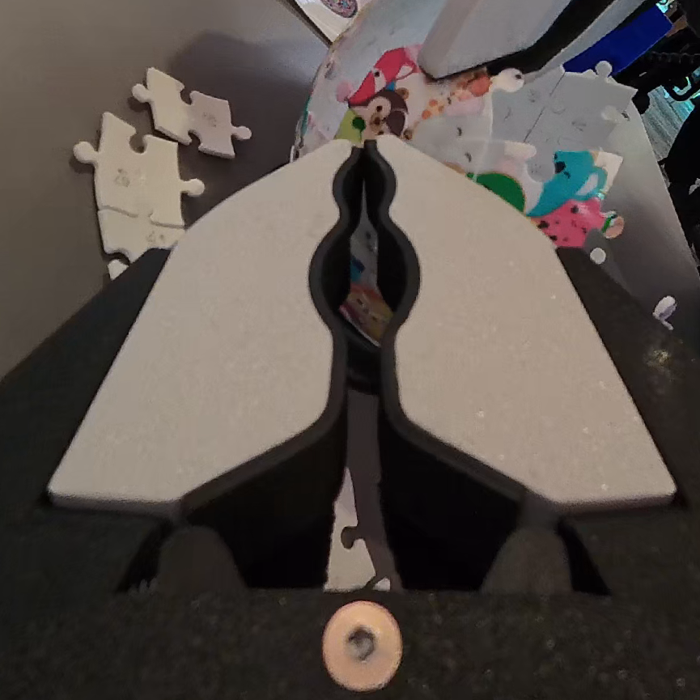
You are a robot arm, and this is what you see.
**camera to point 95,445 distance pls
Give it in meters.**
0.073m.

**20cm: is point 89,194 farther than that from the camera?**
No.

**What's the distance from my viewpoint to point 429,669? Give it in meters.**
0.055m.

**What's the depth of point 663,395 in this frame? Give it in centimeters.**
7.5cm.

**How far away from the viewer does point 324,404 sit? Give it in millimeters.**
76mm.

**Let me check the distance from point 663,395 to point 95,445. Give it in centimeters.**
6.2cm.

